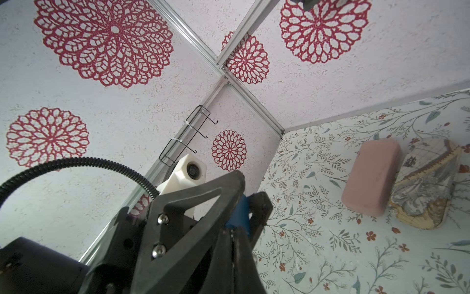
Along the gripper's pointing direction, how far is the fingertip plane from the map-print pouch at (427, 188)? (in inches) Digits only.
5.5
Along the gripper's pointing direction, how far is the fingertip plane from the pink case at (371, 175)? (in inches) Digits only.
8.4
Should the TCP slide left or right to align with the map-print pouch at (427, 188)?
right
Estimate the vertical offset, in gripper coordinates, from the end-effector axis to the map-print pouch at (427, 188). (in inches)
down: 3.6
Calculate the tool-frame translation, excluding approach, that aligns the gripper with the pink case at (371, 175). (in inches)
right: 11.5, then down: 4.9
